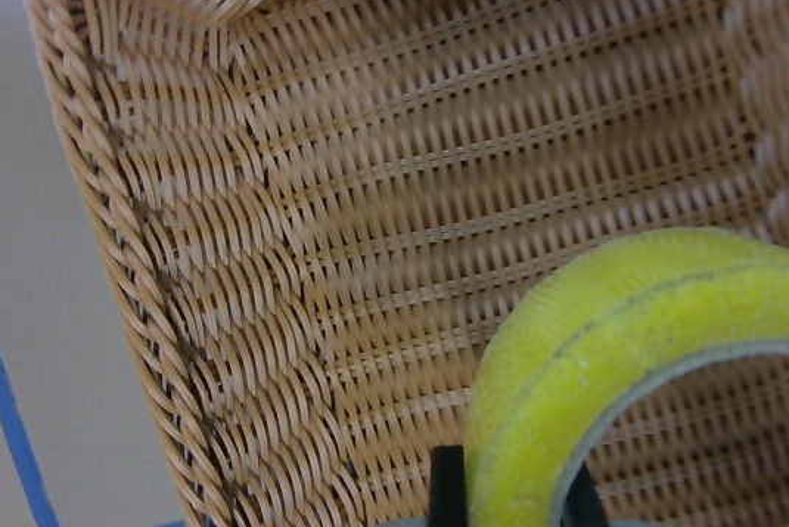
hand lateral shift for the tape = 24 mm to the right
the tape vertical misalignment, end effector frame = 51 mm up
